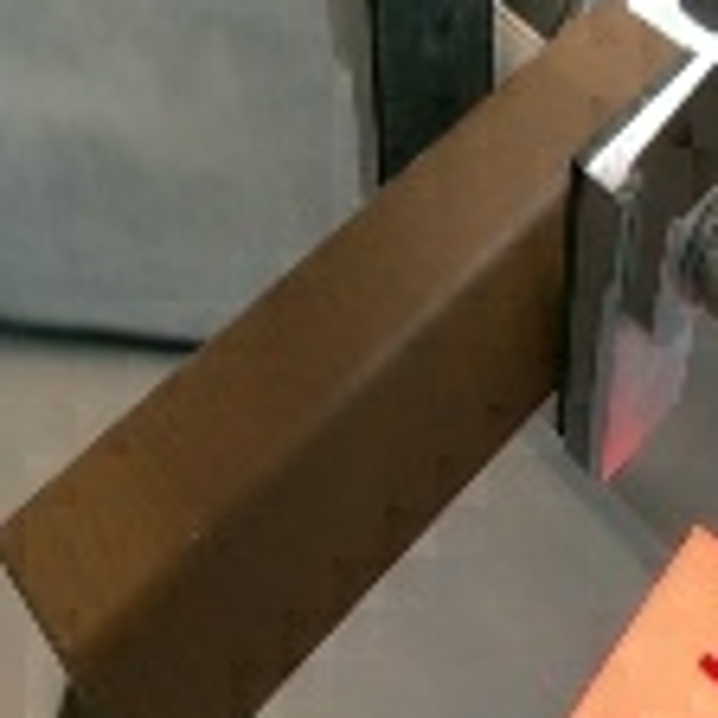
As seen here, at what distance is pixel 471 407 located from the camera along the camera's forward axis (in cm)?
12.6

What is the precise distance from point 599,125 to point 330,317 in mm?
40

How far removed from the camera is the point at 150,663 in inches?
4.26

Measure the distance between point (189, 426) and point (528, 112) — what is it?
5.3 cm

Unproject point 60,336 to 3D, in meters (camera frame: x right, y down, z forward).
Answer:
(-0.117, -0.005, 0.415)

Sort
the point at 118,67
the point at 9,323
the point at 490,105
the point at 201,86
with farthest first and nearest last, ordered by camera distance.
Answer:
the point at 201,86 > the point at 118,67 > the point at 9,323 > the point at 490,105

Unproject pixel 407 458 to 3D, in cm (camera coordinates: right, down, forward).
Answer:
(0.6, 0.9, 12.2)

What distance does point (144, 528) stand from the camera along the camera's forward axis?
10.7 cm

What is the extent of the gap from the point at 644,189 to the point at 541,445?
49.4 cm

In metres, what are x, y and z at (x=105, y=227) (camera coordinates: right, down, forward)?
(-0.103, -0.039, 0.433)

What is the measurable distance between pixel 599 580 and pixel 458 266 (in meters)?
0.403

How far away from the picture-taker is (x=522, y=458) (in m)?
0.564

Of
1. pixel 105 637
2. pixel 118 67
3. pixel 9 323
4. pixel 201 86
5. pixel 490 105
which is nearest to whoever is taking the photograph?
pixel 105 637

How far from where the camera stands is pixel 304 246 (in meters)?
0.523

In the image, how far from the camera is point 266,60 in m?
0.528

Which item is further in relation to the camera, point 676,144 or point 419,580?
point 419,580

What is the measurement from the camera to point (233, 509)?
0.354 ft

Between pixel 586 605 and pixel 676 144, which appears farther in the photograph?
pixel 586 605

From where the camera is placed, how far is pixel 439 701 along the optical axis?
0.352m

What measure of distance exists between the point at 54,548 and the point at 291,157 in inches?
17.01

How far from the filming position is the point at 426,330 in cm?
11.6

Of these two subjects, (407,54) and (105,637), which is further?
(407,54)

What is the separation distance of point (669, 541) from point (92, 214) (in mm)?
348
